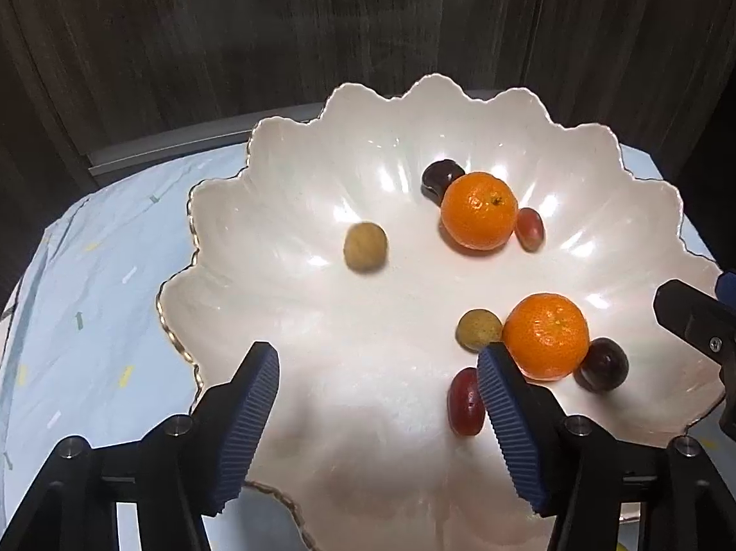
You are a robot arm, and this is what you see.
Would a gripper entering from the right border of the photo reach the mandarin near column 544, row 337 sooner than one entering from the left border?
yes
Seen through the back of a slide of this image, which side holds the mandarin near column 544, row 337, right or left?
left
